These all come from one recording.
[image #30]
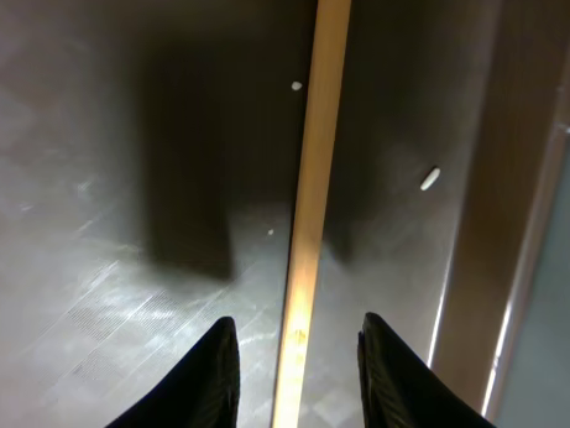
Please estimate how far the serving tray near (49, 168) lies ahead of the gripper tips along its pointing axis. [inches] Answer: 0.7
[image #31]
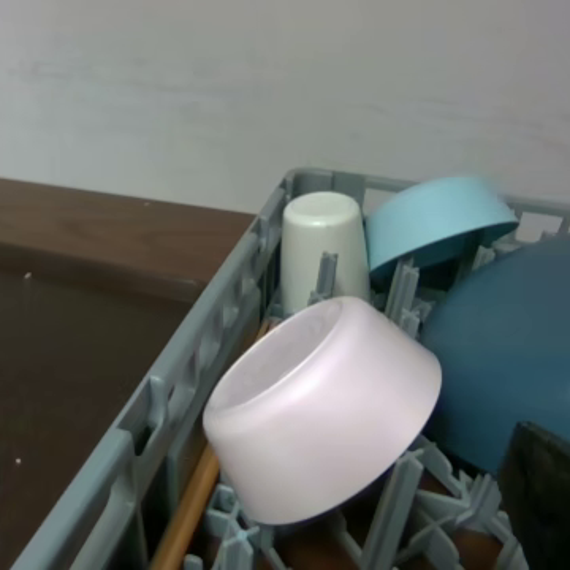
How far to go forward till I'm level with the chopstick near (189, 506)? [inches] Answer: 4.1
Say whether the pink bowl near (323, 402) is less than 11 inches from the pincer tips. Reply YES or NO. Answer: YES
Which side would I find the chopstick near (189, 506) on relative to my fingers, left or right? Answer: left
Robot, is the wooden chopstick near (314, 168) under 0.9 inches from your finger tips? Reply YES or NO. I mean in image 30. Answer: NO
